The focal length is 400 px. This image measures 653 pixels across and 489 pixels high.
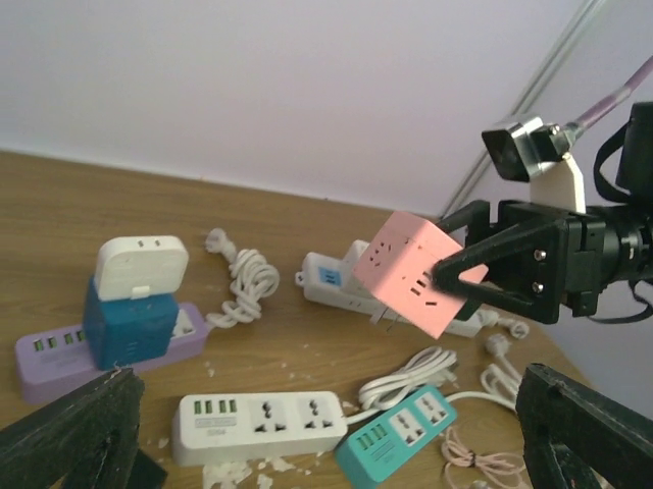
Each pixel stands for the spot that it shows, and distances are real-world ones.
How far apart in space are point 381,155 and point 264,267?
45.3 centimetres

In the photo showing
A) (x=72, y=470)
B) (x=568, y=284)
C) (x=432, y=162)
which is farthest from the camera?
(x=432, y=162)

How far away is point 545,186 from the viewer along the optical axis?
27.8 centimetres

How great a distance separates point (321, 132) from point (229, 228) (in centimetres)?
27.4

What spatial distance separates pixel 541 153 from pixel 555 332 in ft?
2.26

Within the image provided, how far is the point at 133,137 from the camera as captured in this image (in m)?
0.62

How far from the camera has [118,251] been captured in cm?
29.0

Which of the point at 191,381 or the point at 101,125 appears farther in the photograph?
the point at 101,125

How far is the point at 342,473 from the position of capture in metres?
0.39

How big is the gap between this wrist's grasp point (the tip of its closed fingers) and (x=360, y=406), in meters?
0.39

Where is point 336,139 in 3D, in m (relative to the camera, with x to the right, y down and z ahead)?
(0.022, -0.214, 0.780)

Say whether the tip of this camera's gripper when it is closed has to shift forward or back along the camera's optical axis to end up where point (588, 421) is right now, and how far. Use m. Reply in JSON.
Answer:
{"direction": "back", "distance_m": 0.026}

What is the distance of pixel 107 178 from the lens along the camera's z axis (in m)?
0.59

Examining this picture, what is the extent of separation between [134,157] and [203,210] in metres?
0.15

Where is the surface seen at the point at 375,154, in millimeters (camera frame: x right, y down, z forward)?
(108, -200, 847)

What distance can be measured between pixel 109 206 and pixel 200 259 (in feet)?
0.48

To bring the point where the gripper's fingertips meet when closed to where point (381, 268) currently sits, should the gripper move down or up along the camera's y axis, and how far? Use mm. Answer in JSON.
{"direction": "up", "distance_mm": 21}

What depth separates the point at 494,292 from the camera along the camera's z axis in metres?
0.25

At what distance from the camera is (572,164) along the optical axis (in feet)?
0.84

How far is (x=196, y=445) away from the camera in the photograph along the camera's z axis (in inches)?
12.59

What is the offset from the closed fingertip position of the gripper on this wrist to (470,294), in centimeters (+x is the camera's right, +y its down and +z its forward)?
(9.1, -0.5, 15.6)

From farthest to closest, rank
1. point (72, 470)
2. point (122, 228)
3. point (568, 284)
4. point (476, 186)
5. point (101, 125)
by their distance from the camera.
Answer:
point (476, 186) > point (101, 125) > point (122, 228) > point (568, 284) > point (72, 470)

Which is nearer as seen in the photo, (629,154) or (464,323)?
(629,154)

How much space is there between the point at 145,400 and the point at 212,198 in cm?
37.7

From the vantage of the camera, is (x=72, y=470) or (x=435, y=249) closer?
(x=72, y=470)

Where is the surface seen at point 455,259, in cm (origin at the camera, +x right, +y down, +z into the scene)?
(8.1, 0.6, 24.7)

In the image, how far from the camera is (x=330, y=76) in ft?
2.25
